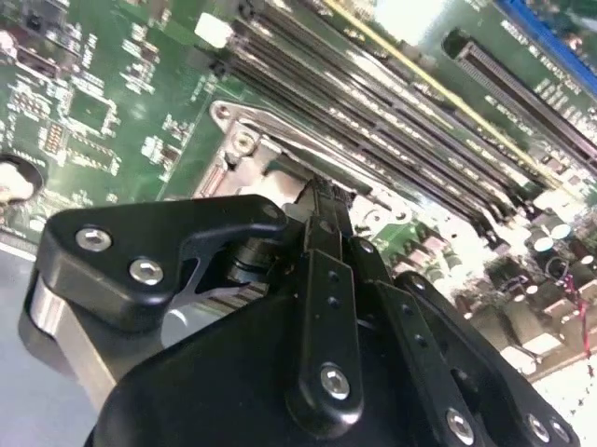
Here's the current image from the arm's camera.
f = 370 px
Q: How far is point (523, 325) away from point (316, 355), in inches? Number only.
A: 7.2
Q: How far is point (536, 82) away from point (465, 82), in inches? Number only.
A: 1.1
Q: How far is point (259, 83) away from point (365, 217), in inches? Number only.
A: 3.0
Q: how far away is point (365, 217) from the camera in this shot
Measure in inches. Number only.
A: 6.7
